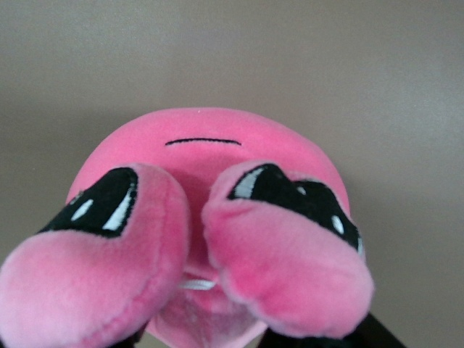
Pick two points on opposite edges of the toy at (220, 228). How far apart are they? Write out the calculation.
Actual span: about 10.0 cm
Opposite edges: (43, 228), (355, 228)
Apparent span = 355 - 43 = 312 px
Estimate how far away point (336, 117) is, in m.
0.238
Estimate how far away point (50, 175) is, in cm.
25.2
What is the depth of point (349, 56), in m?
0.227
